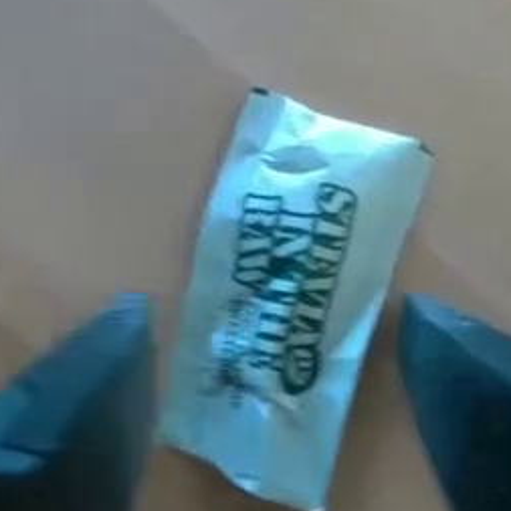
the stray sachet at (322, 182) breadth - 26 mm.
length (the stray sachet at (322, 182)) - 50 mm.
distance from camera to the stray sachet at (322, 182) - 91 mm.
